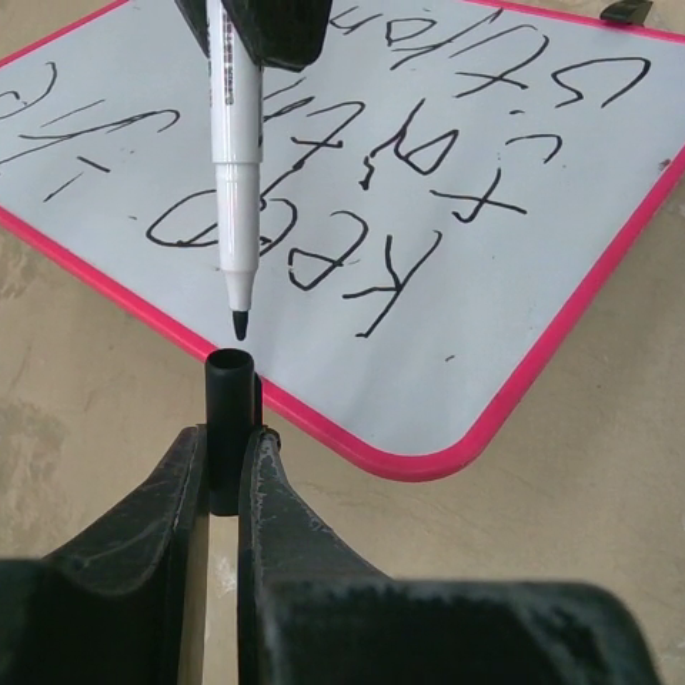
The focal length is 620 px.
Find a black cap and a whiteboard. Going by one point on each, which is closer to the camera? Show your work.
Black cap: pixel (230, 383), depth ≈ 13.2 cm
Whiteboard: pixel (575, 216), depth ≈ 22.1 cm
Compare the depths: 13.2 < 22.1
Answer: black cap
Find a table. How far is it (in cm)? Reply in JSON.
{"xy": [3, 428], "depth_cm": 48.4}
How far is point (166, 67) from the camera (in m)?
0.333
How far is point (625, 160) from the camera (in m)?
0.238
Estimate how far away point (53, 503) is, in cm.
44.4
